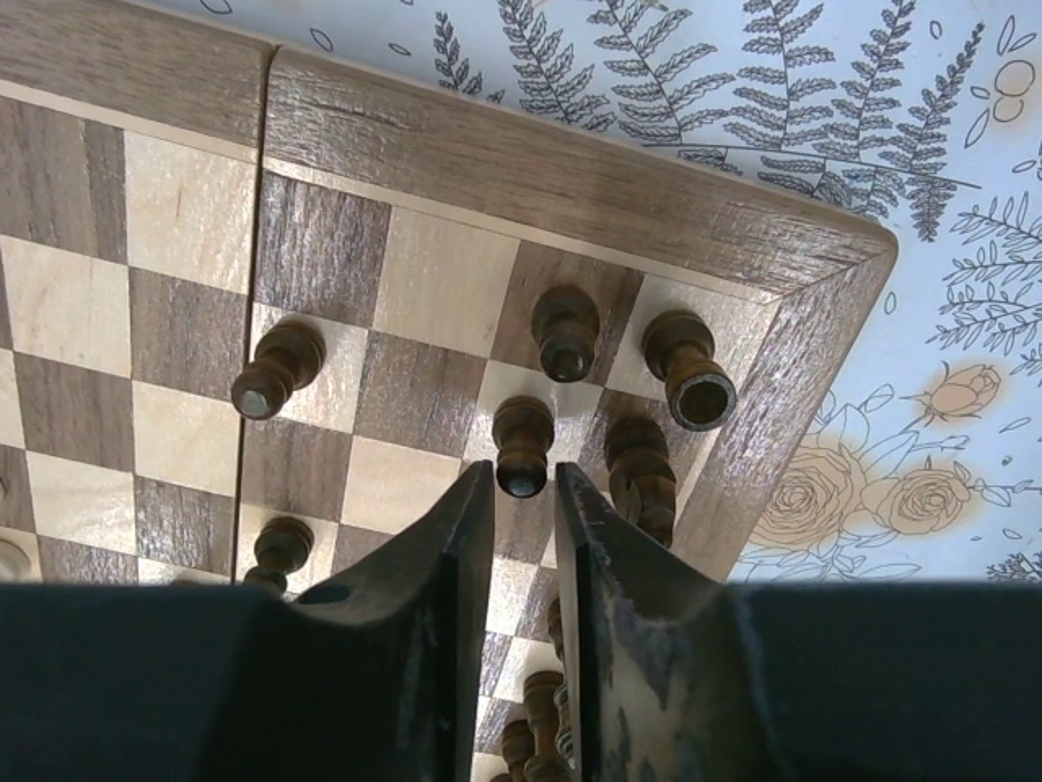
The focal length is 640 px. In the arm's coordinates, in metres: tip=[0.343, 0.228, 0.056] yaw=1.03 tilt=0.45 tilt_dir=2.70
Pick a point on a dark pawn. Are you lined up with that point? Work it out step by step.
Dark pawn: at (521, 437)
Spot straight below the gripper: (520, 480)
Gap right in the picture ≈ -0.001 m
Gap up in the picture ≈ 0.007 m
Picture right, in the arm's axes = (cos(yaw), sin(yaw)) = (cos(1.03), sin(1.03)) = (0.515, 0.857)
Picture up, in the arm's axes = (-sin(yaw), cos(yaw)) = (-0.857, 0.515)
Move = gap right · picture right + gap up · picture up = -0.001 · (0.515, 0.857) + 0.007 · (-0.857, 0.515) = (-0.007, 0.003) m
Target = tip + move = (0.343, 0.228) + (-0.007, 0.003) = (0.336, 0.231) m
Length of the move = √((-0.007)² + 0.003²) = 0.008 m
Lined up (within 0.02 m)? 0.008 < 0.02, so yes
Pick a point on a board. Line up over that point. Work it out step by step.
Board: at (538, 163)
Spot straight below the gripper: (520, 480)
Gap right in the picture ≈ 0.003 m
Gap up in the picture ≈ 0.068 m
Picture right, in the arm's axes = (cos(yaw), sin(yaw)) = (cos(1.03), sin(1.03)) = (0.515, 0.857)
Picture up, in the arm's axes = (-sin(yaw), cos(yaw)) = (-0.857, 0.515)
Move = gap right · picture right + gap up · picture up = 0.003 · (0.515, 0.857) + 0.068 · (-0.857, 0.515) = (-0.057, 0.038) m
Target = tip + move = (0.343, 0.228) + (-0.057, 0.038) = (0.286, 0.266) m
Length of the move = √((-0.057)² + 0.038²) = 0.069 m
Lined up before the move (within 0.02 m)? 0.069 ≥ 0.02, so no
